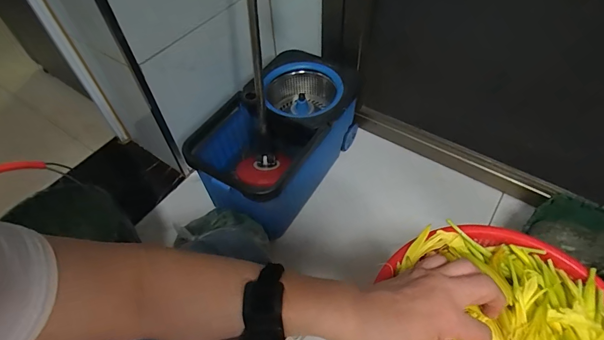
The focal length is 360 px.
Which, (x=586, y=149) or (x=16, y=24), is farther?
(x=16, y=24)

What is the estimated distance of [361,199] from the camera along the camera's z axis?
1.001 meters

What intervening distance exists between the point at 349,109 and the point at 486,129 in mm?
375

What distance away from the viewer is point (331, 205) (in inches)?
39.42

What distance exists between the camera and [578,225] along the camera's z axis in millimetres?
745

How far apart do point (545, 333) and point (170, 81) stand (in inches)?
40.80

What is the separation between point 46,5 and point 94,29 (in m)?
0.114

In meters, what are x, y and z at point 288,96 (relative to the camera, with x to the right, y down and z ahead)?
(-0.038, -0.204, 0.983)

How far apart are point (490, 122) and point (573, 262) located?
1.922 ft

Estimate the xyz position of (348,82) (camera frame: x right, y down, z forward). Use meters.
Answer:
(0.115, -0.219, 0.885)

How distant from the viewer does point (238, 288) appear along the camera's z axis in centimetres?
32.4

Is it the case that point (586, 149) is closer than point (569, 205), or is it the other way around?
point (569, 205)

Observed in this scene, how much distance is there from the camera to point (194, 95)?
111.0 centimetres

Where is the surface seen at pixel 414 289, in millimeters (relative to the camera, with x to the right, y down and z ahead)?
(102, 108, 322)

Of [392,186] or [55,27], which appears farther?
[392,186]

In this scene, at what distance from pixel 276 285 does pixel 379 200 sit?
27.96 inches

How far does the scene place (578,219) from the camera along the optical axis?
753 mm

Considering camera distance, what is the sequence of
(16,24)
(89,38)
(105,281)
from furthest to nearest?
(16,24) > (89,38) > (105,281)

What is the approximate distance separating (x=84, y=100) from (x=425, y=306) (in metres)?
1.108

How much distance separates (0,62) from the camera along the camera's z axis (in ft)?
3.665

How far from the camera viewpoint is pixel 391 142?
1031 millimetres

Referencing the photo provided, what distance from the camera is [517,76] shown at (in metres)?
0.832

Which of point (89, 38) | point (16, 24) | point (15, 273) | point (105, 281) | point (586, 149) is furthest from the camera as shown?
point (16, 24)
